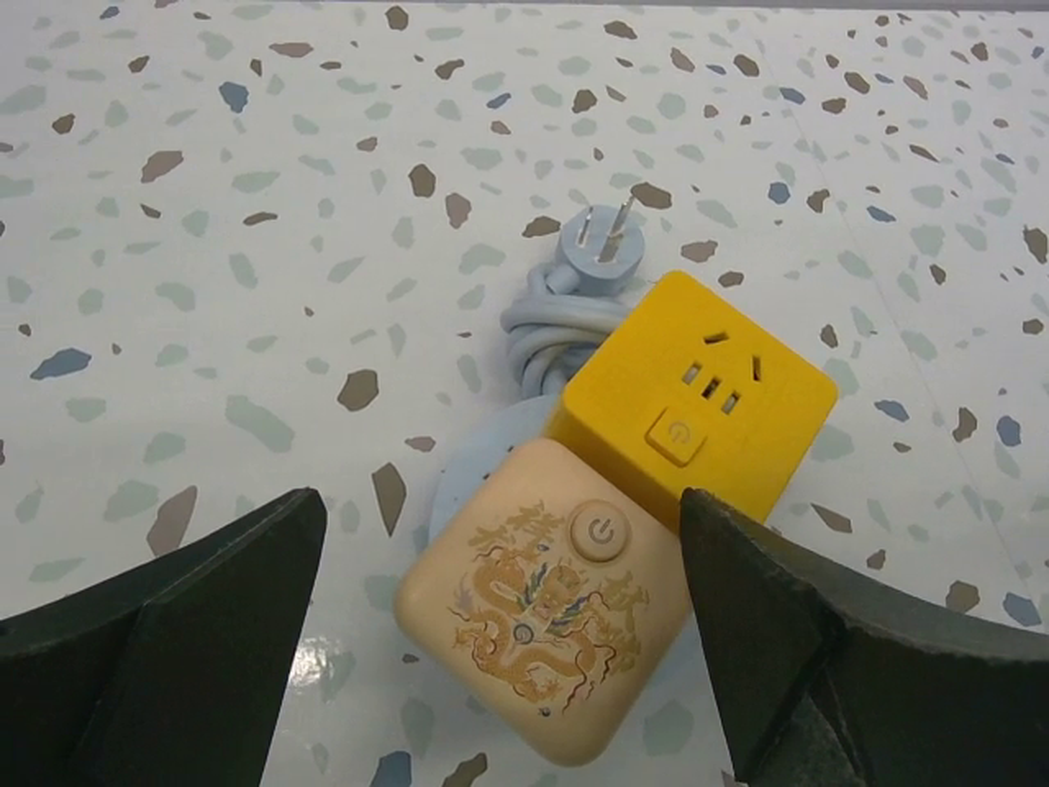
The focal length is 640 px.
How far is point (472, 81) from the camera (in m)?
0.337
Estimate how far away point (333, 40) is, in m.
0.335
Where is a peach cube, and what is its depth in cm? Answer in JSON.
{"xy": [549, 615], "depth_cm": 13.8}
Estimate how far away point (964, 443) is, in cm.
28.2
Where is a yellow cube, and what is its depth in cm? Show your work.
Position in the image: (697, 402)
Opposite edges: (602, 345), (788, 481)
Apparent size = sqrt((788 - 602)**2 + (481 - 345)**2) = 230 px
Actual size ~ 5.8 cm
Distance from the camera = focal length * actual size / apparent size = 640 * 5.8 / 230 = 16.1 cm
